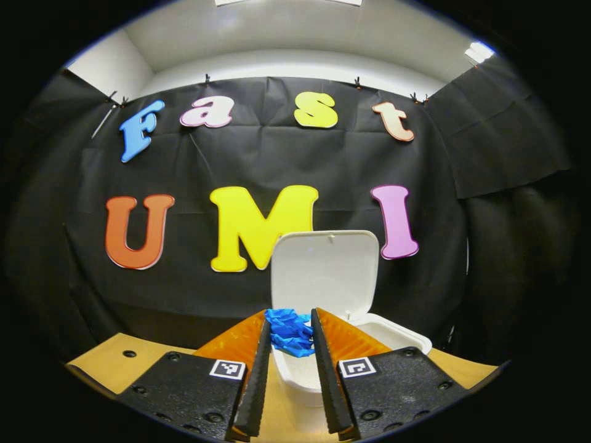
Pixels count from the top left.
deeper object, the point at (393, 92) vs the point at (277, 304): point at (393, 92)
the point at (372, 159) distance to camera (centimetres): 74.9
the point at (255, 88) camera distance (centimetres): 74.0
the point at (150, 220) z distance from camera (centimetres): 53.6
